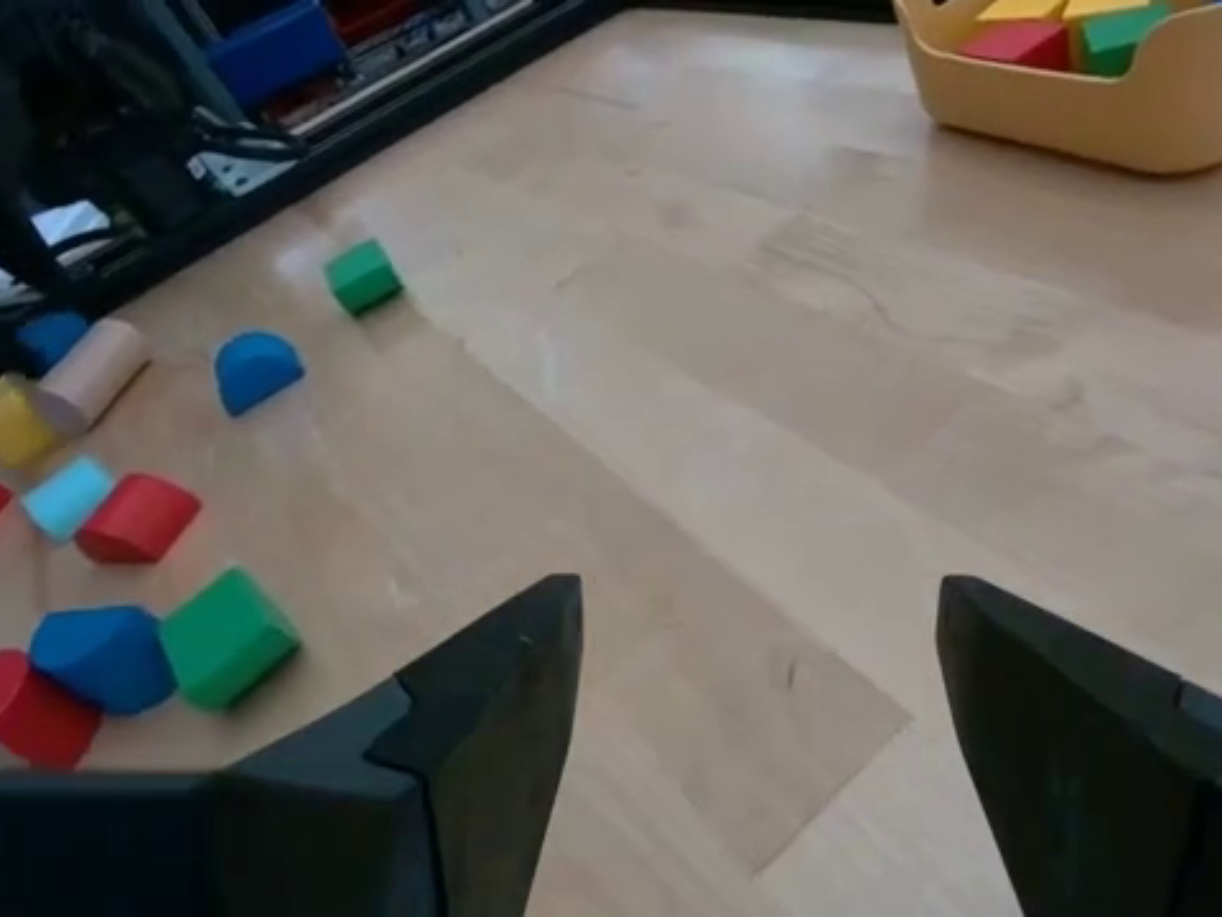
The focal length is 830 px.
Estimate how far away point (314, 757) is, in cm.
6.1
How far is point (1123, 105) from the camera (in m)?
0.268
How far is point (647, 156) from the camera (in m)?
0.437
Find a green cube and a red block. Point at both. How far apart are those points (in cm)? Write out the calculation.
Green cube: pixel (227, 632), depth ~ 24.1 cm
Red block: pixel (148, 510), depth ~ 31.8 cm
Offset in the image plane ~ 7.9 cm
Depth offset = 31.8 - 24.1 = 7.7 cm
Distance = sqrt(offset in the image plane**2 + depth offset**2) = sqrt(7.9**2 + 7.7**2) = 11.0 cm
